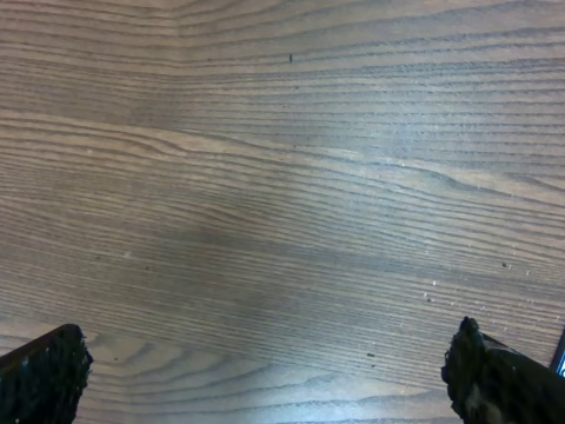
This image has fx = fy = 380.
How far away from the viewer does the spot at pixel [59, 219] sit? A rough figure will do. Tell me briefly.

Looks like 29 cm.

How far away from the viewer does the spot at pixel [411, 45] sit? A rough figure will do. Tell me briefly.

Looks like 27 cm.

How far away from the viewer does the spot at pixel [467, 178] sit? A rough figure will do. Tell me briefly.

Looks like 27 cm.

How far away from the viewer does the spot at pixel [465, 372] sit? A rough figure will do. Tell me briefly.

Looks like 9 cm.

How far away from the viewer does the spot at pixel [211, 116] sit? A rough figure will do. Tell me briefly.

Looks like 28 cm.

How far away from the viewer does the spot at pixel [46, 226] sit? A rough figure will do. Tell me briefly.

Looks like 29 cm.

